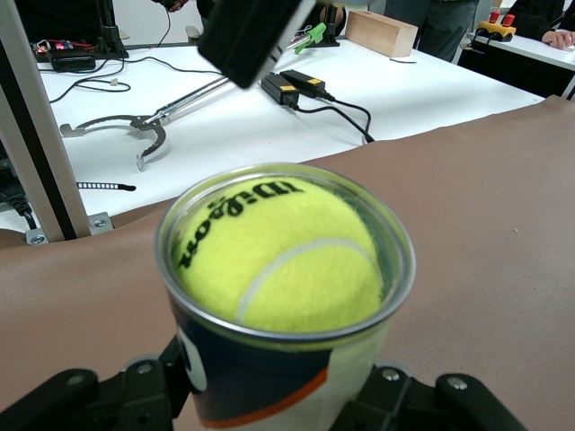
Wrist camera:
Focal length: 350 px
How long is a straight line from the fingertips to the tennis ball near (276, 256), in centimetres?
7.9 cm
